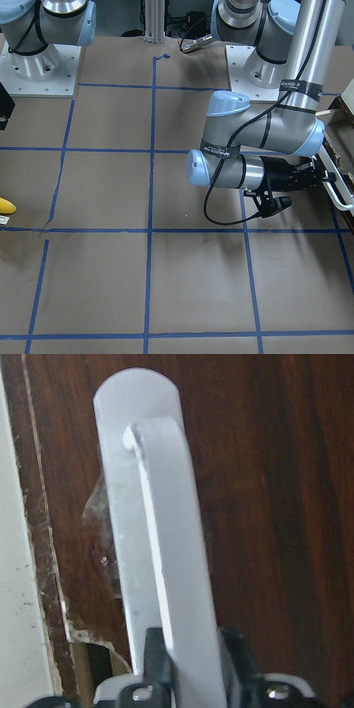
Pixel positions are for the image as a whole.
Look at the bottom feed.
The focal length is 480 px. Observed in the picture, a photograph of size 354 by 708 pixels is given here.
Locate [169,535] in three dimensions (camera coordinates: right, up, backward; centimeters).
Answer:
(-0.2, -0.1, -13.4)

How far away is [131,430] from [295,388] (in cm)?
13.4

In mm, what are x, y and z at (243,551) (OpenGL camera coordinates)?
(34, -10, -243)

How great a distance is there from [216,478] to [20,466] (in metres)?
0.10

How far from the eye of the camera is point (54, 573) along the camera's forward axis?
8.90 inches

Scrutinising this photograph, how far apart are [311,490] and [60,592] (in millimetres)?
137

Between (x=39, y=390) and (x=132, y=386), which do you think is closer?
(x=132, y=386)

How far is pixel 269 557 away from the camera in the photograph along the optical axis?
0.24 meters

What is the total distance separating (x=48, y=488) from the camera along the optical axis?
22.3 centimetres

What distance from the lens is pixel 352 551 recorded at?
252mm

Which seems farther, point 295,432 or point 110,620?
point 295,432

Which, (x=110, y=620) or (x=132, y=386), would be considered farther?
(x=110, y=620)

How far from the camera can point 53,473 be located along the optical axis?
0.22 meters

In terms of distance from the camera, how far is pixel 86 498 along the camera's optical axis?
0.741 ft

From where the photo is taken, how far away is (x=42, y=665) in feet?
0.76

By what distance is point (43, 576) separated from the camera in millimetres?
227

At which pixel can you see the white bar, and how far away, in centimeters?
[168,582], 13.3 centimeters

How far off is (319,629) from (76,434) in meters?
0.16
